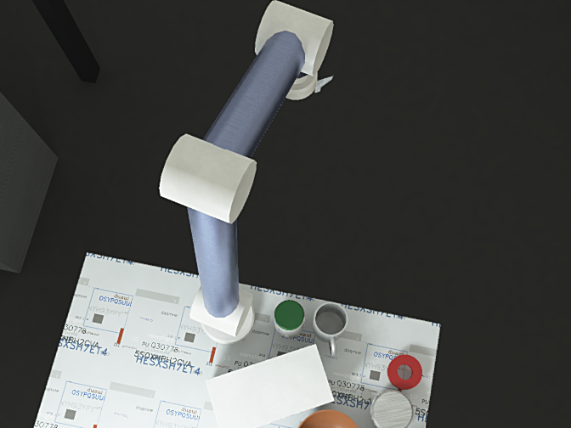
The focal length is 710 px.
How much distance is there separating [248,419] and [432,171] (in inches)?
53.57

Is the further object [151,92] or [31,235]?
[151,92]

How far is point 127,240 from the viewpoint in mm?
2407

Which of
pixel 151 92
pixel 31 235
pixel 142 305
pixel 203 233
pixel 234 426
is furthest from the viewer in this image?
pixel 151 92

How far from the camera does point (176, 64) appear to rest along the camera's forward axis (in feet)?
8.523

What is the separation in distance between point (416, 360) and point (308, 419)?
254mm

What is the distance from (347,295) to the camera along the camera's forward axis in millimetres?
2342

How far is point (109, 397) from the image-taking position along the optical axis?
4.810 feet

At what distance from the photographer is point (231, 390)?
54.36 inches

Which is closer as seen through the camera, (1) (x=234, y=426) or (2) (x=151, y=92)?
(1) (x=234, y=426)

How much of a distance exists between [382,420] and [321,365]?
6.72 inches

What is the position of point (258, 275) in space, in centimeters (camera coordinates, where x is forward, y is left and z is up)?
(236.6, 8.9, -20.6)

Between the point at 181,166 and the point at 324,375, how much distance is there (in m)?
0.675

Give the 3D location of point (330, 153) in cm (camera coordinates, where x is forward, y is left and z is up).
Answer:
(249.0, -16.1, 21.4)

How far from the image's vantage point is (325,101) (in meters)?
2.548

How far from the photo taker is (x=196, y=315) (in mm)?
1344

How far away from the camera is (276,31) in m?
1.038
